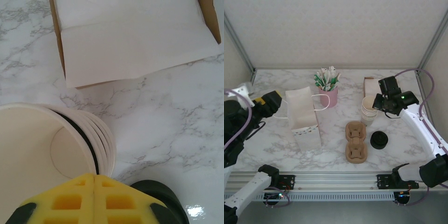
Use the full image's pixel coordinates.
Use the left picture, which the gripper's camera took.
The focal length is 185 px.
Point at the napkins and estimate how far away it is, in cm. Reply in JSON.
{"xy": [130, 42], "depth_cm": 26.0}
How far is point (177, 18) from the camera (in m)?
0.252
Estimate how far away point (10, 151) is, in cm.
14.0
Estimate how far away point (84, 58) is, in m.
0.261
